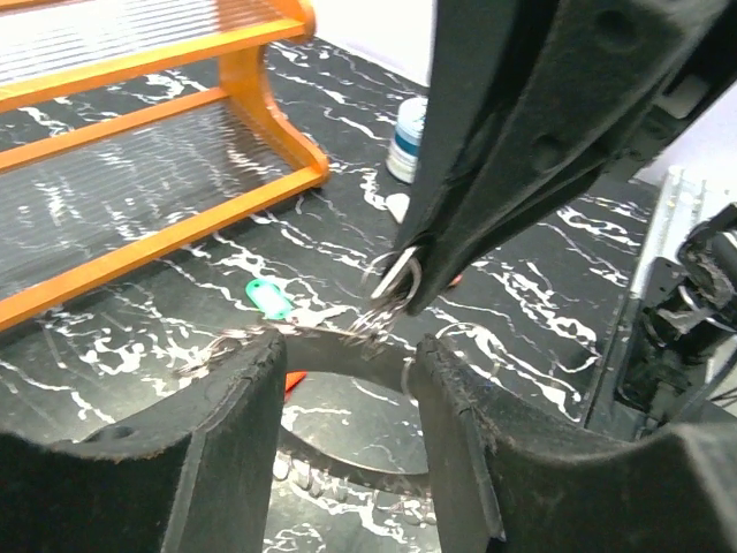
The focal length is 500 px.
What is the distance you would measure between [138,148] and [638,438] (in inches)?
21.39

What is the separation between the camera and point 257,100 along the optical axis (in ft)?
1.740

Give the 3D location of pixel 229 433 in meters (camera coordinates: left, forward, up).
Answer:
(0.023, 0.082, -0.026)

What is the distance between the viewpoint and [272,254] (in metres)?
0.461

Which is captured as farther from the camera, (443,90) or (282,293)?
(282,293)

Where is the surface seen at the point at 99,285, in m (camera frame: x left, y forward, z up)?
(0.224, 0.408, -0.007)

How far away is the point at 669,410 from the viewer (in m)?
0.414

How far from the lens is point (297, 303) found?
1.410 feet

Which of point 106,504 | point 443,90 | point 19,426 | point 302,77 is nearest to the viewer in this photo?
point 106,504

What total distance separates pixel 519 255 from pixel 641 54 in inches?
17.47

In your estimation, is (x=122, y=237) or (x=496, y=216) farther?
(x=122, y=237)

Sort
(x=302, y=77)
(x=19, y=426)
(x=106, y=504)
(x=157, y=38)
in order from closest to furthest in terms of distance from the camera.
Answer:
(x=106, y=504)
(x=19, y=426)
(x=157, y=38)
(x=302, y=77)

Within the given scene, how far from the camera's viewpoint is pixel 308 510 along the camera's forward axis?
0.328 metres

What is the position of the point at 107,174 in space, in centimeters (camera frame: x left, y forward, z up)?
(25.8, 48.4, 10.1)

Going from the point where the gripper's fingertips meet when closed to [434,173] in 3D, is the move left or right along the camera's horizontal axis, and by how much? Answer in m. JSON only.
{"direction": "right", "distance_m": 0.024}

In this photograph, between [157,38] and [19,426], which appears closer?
[19,426]

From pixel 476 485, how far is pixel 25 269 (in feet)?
1.473

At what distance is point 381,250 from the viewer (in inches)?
19.16

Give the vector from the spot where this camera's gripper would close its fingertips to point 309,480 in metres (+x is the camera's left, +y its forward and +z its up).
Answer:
(0.035, 0.190, -0.121)

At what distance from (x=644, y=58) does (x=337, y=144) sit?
1.690 feet

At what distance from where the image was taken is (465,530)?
0.264 ft

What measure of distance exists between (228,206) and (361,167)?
168 mm

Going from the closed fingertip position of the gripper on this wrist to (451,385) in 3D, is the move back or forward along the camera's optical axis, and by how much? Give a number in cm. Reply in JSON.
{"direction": "back", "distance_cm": 5.1}

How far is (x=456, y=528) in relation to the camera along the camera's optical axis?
8.8cm

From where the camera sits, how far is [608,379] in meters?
0.438

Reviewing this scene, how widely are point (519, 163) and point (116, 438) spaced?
0.100 meters

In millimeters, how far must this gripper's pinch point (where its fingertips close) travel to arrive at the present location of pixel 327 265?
316
